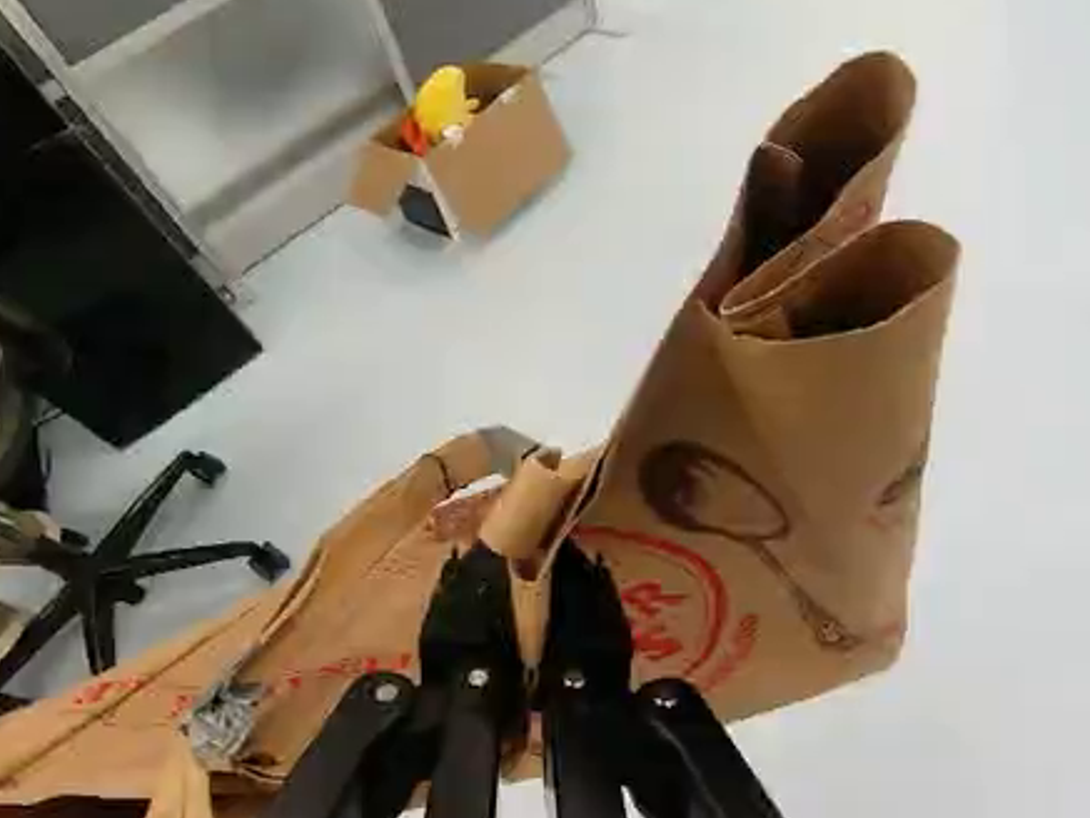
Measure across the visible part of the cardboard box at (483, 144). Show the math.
Actual span ≈ 51.2 cm
Opposite edges: (397, 209), (545, 98)
Span in the image = √((545 - 397)² + (209 - 98)²) = 185 px
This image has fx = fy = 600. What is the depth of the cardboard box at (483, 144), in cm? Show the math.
Distance = focal length · actual span / span in the image = 600 · 51.2 / 185 = 166.1 cm
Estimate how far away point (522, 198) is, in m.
1.719
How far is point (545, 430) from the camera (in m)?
1.241
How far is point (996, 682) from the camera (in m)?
0.780
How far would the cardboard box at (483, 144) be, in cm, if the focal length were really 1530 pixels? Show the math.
Distance = focal length · actual span / span in the image = 1530 · 51.2 / 185 = 423.4 cm
